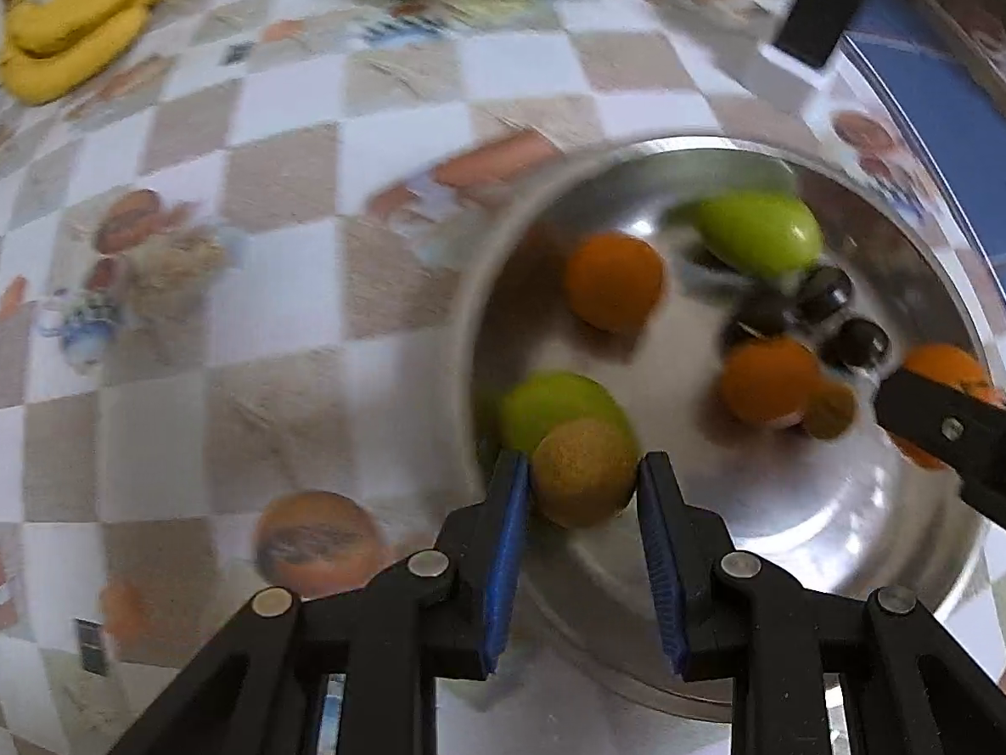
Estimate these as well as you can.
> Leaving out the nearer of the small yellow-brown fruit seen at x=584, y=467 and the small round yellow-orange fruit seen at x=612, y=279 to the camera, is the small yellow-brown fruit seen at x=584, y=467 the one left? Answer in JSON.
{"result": "no"}
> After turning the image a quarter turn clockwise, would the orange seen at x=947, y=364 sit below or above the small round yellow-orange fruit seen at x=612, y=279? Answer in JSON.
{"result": "below"}
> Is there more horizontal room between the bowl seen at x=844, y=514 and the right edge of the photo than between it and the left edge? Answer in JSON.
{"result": "no"}
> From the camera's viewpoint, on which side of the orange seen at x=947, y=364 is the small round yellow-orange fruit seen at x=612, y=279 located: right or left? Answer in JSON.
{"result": "left"}
